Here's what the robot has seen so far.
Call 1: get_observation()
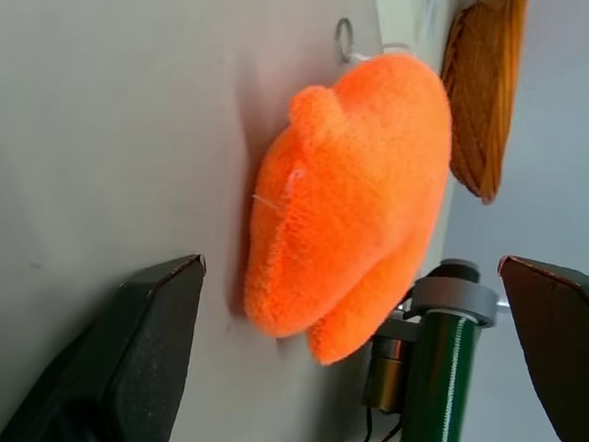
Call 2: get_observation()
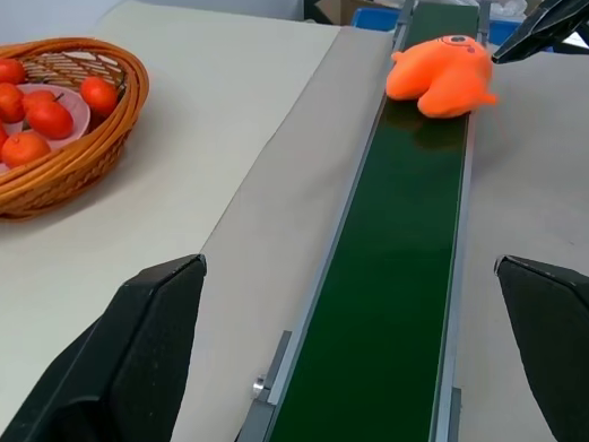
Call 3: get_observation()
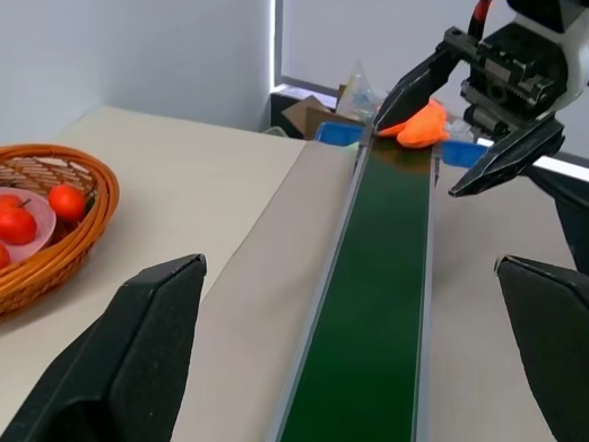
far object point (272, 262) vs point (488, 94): point (272, 262)
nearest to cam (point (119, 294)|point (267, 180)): point (119, 294)
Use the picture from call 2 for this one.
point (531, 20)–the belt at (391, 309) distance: 19cm
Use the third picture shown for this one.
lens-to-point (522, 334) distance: 9cm
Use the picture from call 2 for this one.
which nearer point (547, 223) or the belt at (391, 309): the belt at (391, 309)
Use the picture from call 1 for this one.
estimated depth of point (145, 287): 8cm
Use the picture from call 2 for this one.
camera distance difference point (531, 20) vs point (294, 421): 4cm
